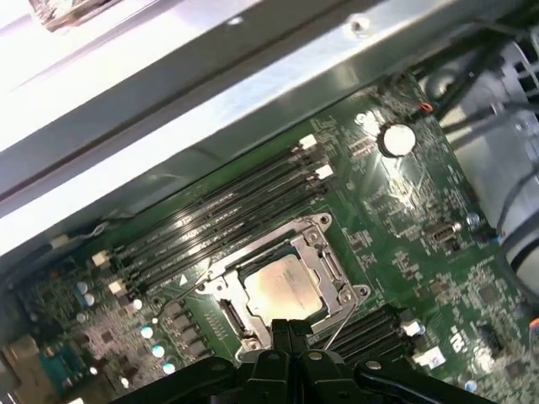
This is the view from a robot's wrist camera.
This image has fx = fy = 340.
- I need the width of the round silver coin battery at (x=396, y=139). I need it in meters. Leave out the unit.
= 0.025
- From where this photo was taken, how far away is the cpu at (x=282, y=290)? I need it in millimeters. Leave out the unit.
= 220
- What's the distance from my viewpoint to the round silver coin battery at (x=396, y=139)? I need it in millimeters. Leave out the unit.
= 215
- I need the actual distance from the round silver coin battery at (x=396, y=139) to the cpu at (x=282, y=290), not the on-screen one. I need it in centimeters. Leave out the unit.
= 12.3
